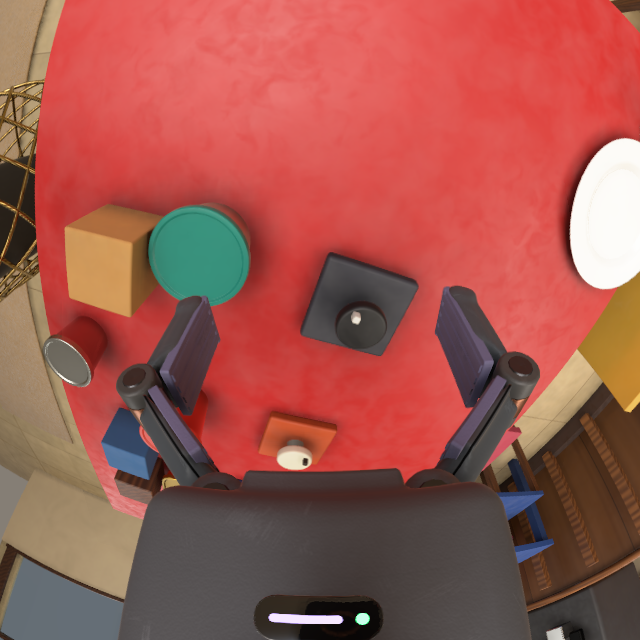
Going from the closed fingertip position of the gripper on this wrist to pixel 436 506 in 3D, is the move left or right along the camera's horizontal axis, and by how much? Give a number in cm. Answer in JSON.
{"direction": "right", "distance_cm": 1.8}

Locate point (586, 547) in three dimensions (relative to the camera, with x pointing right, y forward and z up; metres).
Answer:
(1.590, 1.151, -1.357)

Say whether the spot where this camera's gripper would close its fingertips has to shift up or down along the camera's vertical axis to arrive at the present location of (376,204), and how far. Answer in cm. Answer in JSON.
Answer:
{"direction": "up", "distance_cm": 11.7}

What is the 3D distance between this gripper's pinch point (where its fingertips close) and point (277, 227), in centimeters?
22.8

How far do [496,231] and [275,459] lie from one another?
1.713 ft

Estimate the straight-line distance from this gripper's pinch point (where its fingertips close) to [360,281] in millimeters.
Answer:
224

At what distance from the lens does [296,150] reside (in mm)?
293

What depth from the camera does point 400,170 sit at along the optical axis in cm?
30.2

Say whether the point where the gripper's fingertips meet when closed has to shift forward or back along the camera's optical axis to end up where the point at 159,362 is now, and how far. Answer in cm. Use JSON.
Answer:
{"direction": "back", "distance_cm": 3.5}

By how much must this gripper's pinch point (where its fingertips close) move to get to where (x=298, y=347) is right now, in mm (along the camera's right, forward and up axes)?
(-30, 289, -39)

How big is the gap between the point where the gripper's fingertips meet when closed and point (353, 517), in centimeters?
9.6

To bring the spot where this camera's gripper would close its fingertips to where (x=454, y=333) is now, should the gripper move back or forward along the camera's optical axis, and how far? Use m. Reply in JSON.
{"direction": "back", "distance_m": 0.021}

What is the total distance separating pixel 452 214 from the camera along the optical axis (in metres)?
0.326

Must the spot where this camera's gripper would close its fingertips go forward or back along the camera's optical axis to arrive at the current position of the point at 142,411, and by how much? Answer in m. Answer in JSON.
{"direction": "back", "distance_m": 0.044}

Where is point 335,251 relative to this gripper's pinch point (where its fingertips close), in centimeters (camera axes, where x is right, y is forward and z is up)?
(1.5, 21.6, 7.2)

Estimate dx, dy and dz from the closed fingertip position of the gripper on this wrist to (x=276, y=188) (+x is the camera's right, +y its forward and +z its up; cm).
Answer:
(-4.7, 17.8, 13.1)

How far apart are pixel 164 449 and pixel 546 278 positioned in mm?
458

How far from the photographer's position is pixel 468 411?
0.503 metres

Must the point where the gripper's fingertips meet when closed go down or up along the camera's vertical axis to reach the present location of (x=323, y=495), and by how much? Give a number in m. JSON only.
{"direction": "down", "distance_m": 0.035}

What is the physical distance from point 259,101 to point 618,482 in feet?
7.490
